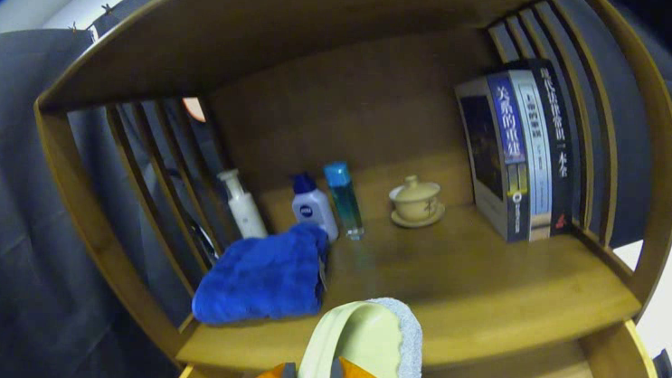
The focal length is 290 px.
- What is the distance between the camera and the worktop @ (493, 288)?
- 26.4 cm.
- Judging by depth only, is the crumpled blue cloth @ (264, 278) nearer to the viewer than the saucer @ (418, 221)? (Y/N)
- Y.
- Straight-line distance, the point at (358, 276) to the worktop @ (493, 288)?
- 17.8 cm.
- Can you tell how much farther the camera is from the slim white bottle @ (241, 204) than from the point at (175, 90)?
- 10.1 cm.
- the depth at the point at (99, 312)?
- 54.9 cm.
